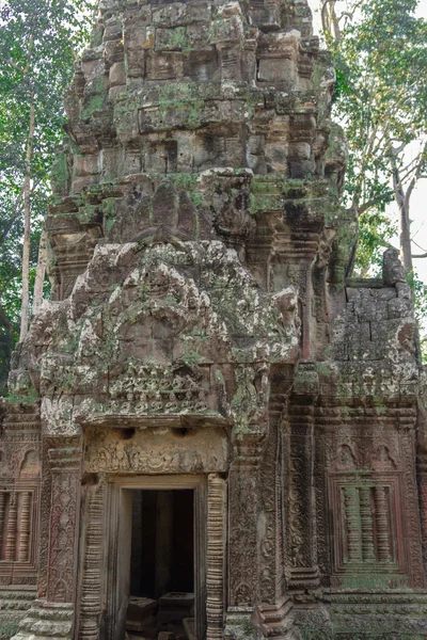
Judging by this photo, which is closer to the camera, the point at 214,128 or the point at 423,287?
the point at 214,128

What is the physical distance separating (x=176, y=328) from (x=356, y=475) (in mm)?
2416

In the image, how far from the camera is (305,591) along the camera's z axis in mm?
6348

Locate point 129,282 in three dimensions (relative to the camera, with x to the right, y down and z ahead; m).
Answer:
(-0.74, -0.33, 6.08)

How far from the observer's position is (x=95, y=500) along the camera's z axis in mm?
6039

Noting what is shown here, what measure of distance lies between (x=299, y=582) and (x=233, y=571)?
42.2 inches

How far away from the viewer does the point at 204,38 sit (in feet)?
24.5

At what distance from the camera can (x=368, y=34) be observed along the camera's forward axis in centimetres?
1639

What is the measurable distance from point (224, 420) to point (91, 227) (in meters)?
2.82

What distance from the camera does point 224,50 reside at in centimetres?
739

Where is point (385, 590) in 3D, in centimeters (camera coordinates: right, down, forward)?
(163, 255, 652)

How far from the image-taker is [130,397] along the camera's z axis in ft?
19.0

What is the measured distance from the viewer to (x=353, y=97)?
16.3 metres

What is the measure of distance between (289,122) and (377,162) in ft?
30.8

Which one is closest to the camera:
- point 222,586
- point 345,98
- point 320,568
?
point 222,586

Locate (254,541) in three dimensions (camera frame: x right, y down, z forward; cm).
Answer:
(33, 180, 562)

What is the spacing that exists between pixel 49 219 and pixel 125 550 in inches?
143

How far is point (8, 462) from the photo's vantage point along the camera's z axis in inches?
287

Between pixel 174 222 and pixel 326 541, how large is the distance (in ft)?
11.1

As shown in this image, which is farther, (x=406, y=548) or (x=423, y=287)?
(x=423, y=287)

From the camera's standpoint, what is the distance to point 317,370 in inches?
269

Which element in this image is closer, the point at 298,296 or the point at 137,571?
the point at 298,296

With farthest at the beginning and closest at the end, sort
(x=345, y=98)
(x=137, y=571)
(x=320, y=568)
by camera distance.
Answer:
(x=345, y=98) > (x=137, y=571) > (x=320, y=568)
